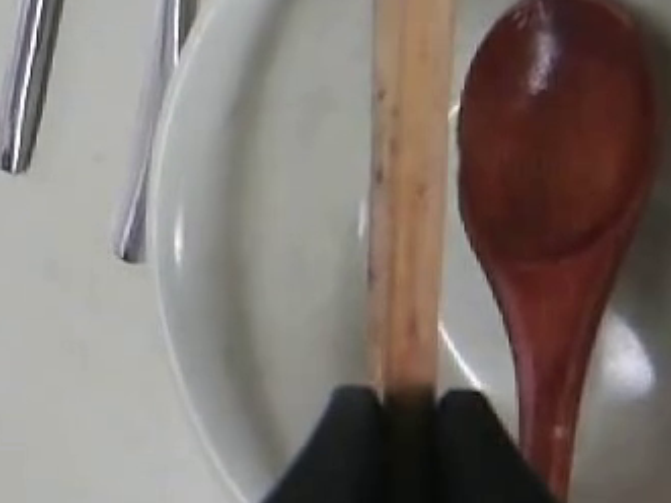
Which lies at a shorter distance from the camera: the wooden chopsticks located at (418, 69) or the spot at (213, 116)? -> The wooden chopsticks located at (418, 69)
The spot at (444, 343) or the spot at (418, 382): which one is nearer the camera? -> The spot at (418, 382)
How far is the reddish-brown spoon located at (556, 151) from me, looking through this camera? -> 171 mm
